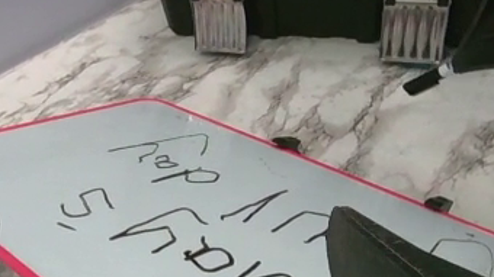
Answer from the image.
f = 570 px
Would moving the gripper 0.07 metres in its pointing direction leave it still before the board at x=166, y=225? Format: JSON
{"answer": true}

